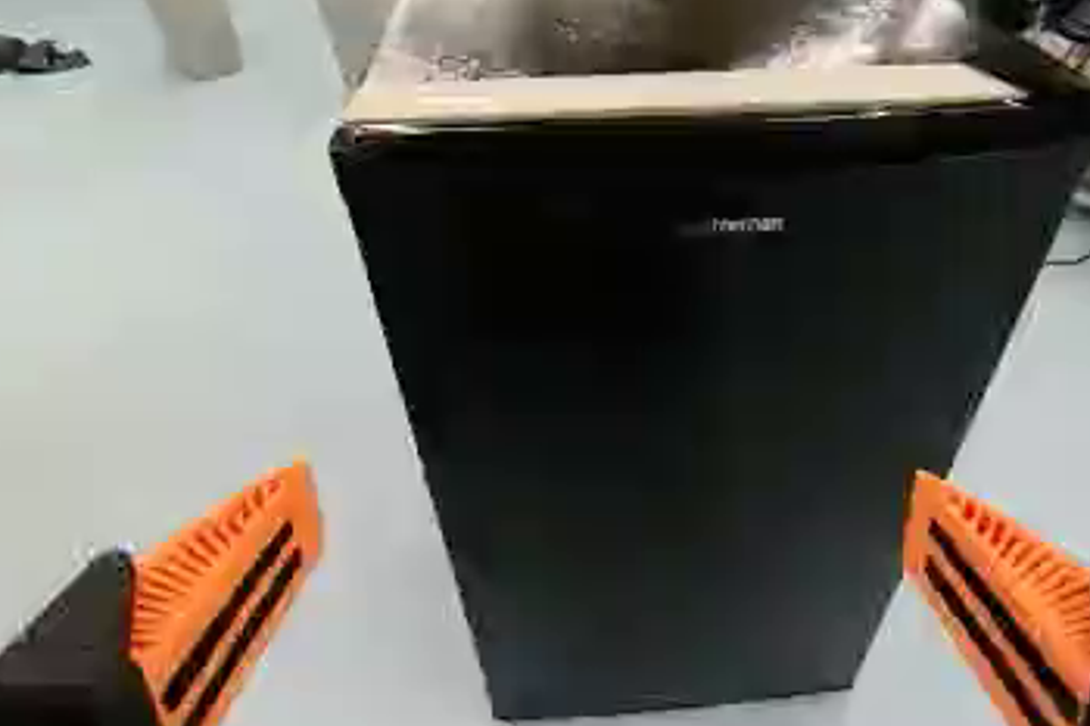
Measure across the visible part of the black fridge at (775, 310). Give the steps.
Actual size ≈ 46.3 cm
Endpoints: (387, 341), (1029, 291)
Apparent size = sqrt((1029 - 387)^2 + (341 - 291)^2) = 644 px
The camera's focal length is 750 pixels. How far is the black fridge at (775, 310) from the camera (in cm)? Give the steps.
Distance from the camera = focal length * actual size / apparent size = 750 * 46.3 / 644 = 53.9 cm
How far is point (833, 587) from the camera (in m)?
0.795
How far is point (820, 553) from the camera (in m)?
0.750
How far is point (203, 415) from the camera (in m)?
1.341
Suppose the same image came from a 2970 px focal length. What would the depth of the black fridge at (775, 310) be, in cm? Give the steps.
Distance from the camera = focal length * actual size / apparent size = 2970 * 46.3 / 644 = 213.5 cm
